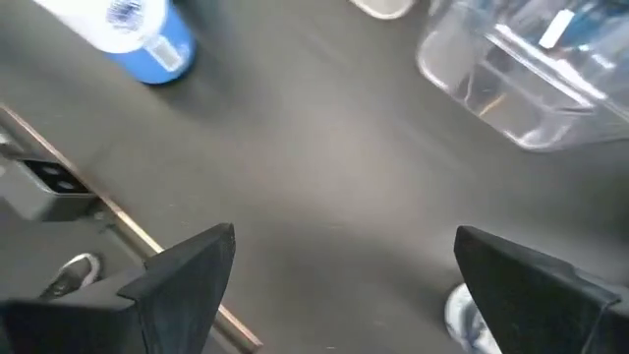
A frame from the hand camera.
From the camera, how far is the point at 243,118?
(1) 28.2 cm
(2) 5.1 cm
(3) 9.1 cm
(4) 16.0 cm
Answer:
(1)
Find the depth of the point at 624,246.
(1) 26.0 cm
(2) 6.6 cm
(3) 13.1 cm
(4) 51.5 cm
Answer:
(1)
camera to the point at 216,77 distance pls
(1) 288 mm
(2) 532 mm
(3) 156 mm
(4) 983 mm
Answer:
(1)
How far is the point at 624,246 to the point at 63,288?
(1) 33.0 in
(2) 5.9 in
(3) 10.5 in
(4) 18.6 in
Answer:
(4)
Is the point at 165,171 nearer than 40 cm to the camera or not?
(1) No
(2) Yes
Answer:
(2)
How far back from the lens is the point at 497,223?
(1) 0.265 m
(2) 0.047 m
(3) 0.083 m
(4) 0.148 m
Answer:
(1)
